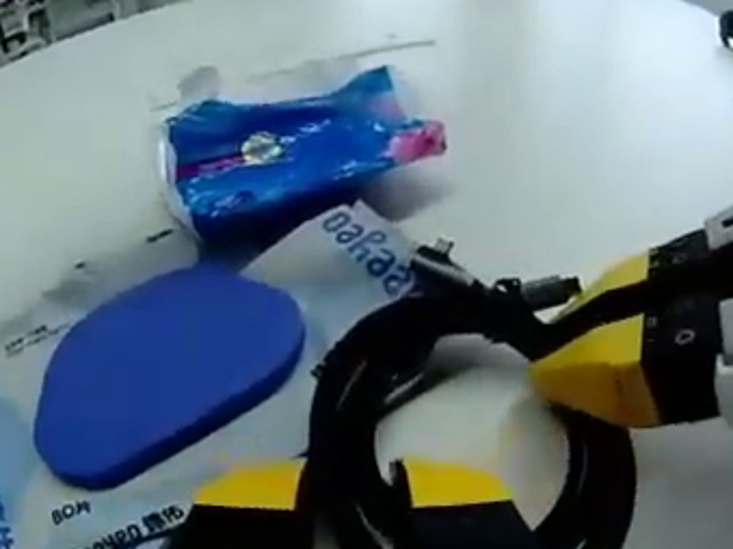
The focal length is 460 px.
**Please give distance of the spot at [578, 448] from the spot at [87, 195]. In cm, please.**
About 29.4cm.

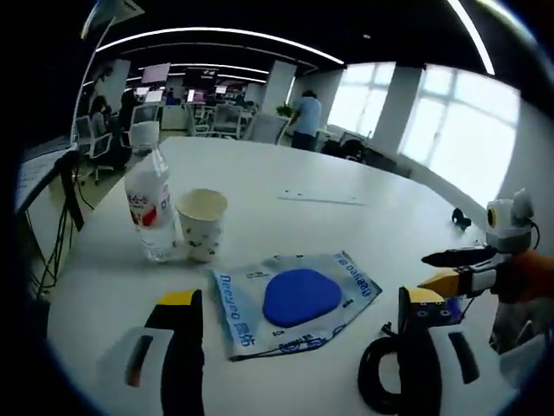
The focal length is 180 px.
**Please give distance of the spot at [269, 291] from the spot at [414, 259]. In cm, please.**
About 35.8cm.

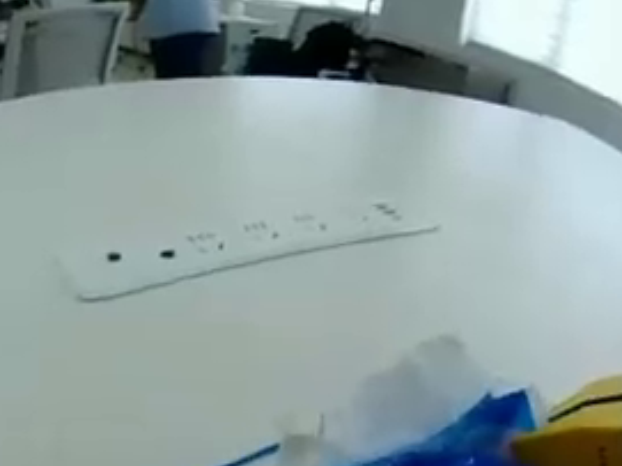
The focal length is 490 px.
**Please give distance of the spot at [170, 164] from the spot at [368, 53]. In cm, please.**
About 250.0cm.

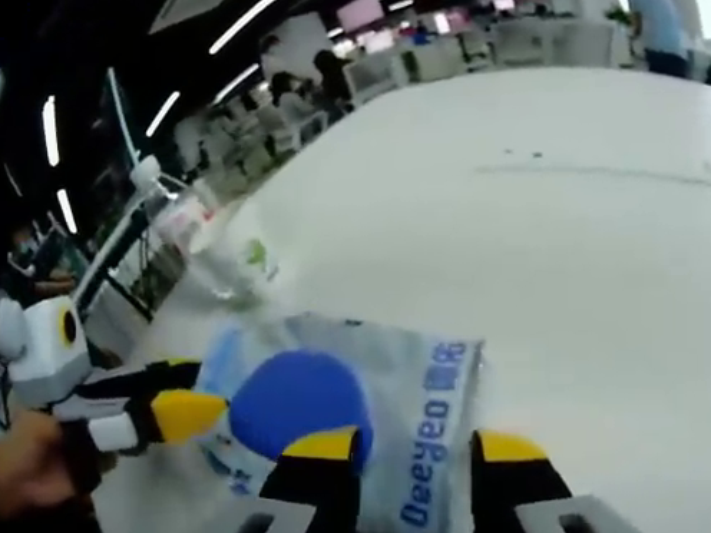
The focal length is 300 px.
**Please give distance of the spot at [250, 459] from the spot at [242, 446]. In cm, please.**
About 1.2cm.

